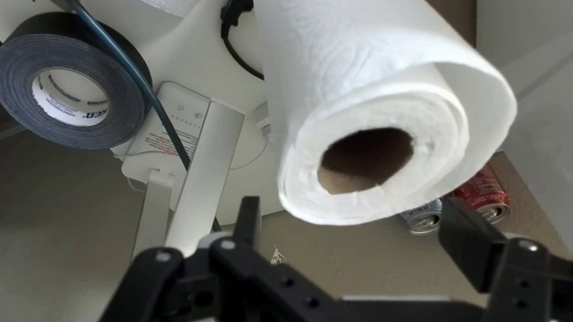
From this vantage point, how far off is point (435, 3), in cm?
~38.6 cm
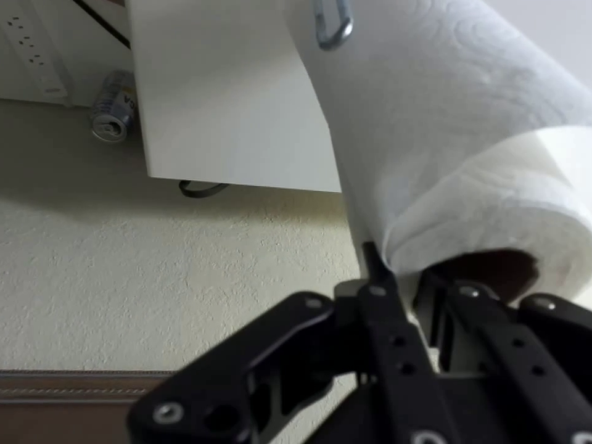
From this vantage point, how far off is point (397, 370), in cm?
~8.7 cm
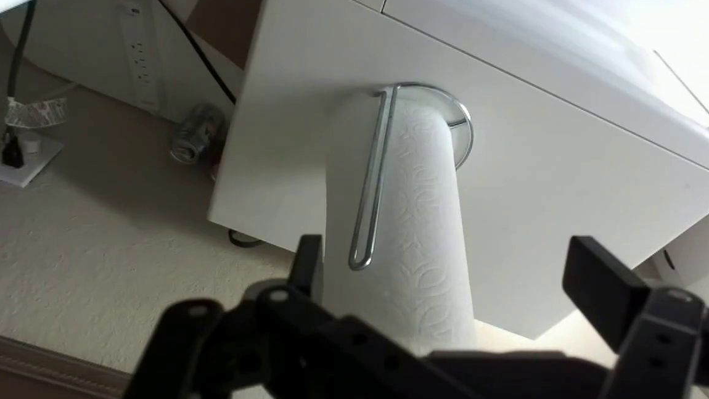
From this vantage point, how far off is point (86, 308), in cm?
~61.3 cm
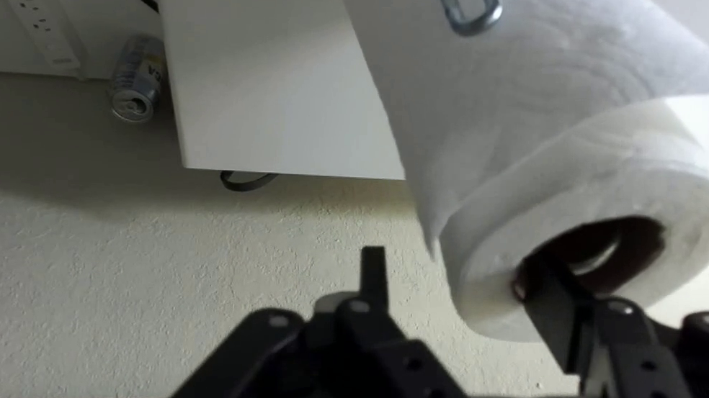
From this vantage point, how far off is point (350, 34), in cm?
~41.7 cm
